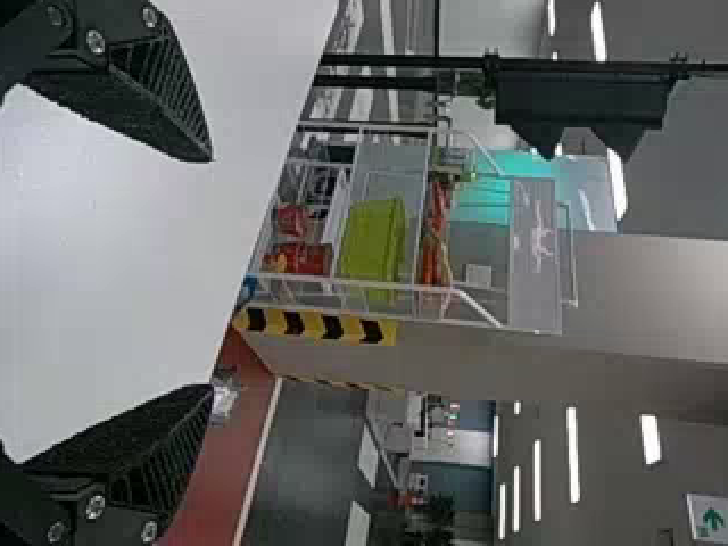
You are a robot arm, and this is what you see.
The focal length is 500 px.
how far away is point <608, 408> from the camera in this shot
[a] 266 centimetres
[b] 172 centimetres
a
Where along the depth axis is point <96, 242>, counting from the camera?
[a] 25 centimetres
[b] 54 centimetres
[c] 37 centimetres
c
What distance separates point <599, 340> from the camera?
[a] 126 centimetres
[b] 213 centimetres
b
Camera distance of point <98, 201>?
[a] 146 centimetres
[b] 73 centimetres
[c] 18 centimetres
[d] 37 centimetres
d
